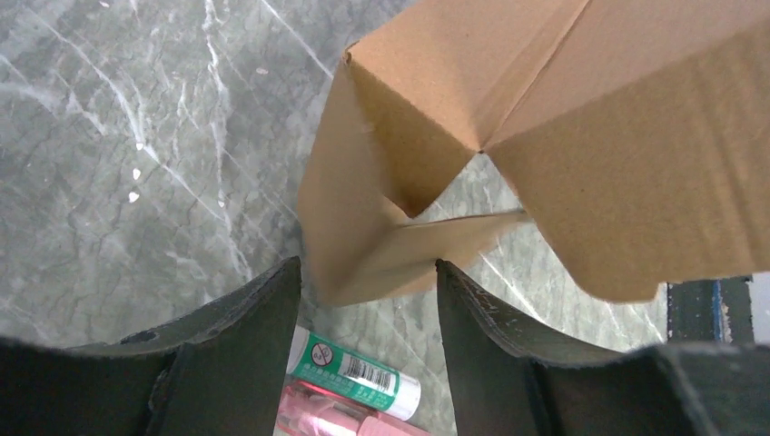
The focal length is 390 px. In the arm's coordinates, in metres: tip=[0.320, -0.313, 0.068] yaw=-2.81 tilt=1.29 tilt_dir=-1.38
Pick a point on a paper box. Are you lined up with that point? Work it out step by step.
Paper box: at (582, 136)
Spot straight below the gripper: (350, 276)
Error right in the image ≈ 0.017 m
Error up in the image ≈ 0.013 m
Image right, in the arm's axes = (cos(yaw), sin(yaw)) = (cos(-2.81), sin(-2.81)) = (-0.946, -0.326)
Image up, in the arm's axes = (-sin(yaw), cos(yaw)) = (0.326, -0.946)
Move = error right × image right + error up × image up = 0.017 × (-0.946, -0.326) + 0.013 × (0.326, -0.946) = (-0.012, -0.018) m
Goal = tip + move = (0.320, -0.313) + (-0.012, -0.018) = (0.308, -0.331) m
Length of the move = √((-0.012)² + (-0.018)²) = 0.022 m
Lined up (within 0.02 m)? 0.022 ≥ 0.02, so no
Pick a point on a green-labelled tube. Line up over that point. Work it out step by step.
Green-labelled tube: at (357, 370)
Spot straight below the gripper: (350, 276)
Error right in the image ≈ 0.009 m
Error up in the image ≈ -0.037 m
Image right, in the arm's axes = (cos(yaw), sin(yaw)) = (cos(-2.81), sin(-2.81)) = (-0.946, -0.326)
Image up, in the arm's axes = (-sin(yaw), cos(yaw)) = (0.326, -0.946)
Move = error right × image right + error up × image up = 0.009 × (-0.946, -0.326) + (-0.037) × (0.326, -0.946) = (-0.021, 0.032) m
Goal = tip + move = (0.320, -0.313) + (-0.021, 0.032) = (0.299, -0.281) m
Length of the move = √((-0.021)² + 0.032²) = 0.038 m
Already lined up (within 0.02 m)? 0.038 ≥ 0.02, so no
